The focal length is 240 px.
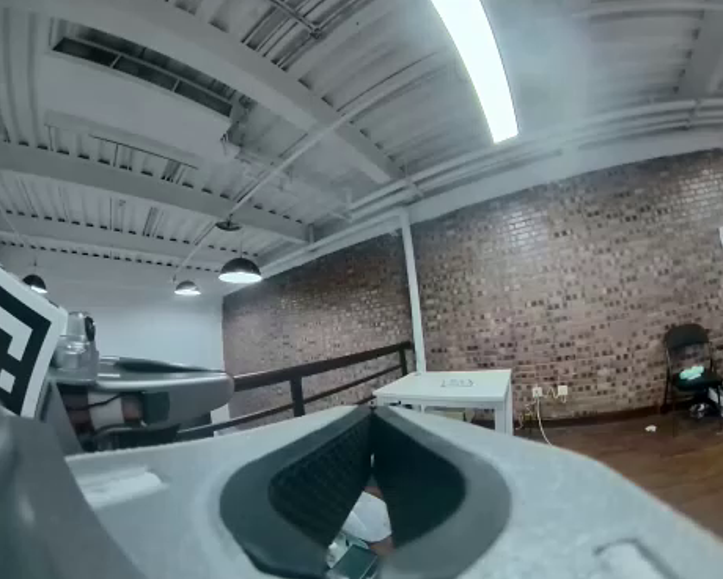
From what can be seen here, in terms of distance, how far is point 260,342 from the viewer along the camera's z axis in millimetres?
4666

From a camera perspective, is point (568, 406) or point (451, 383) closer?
point (451, 383)

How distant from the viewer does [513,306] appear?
204.8 centimetres

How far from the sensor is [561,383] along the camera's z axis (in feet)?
5.55

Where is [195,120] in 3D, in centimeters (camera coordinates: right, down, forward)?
(-114.6, -114.4, 124.6)

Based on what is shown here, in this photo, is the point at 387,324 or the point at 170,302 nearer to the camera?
the point at 387,324

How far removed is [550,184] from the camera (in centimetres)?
185.6

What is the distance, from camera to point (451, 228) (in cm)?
249.3

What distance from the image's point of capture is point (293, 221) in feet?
11.93

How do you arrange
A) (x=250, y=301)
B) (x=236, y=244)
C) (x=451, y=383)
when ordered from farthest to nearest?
(x=250, y=301) > (x=236, y=244) > (x=451, y=383)

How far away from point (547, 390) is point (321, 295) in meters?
3.13

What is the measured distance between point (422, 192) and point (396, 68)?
50.62 inches

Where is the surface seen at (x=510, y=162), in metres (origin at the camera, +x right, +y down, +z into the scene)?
(1.578, -1.361, 2.105)

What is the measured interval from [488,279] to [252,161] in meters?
2.50

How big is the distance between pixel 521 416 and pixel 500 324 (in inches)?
36.70

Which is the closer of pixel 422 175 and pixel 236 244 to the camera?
pixel 422 175

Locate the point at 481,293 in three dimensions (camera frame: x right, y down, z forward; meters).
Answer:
(1.216, 0.042, 2.248)

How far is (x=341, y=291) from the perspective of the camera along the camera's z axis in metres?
3.40

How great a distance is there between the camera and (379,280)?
3.02 m

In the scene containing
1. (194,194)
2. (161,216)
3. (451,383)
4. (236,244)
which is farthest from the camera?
(236,244)

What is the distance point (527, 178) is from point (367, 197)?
5.655 ft

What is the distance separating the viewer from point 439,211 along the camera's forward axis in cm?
259.2

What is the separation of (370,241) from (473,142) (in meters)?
1.75
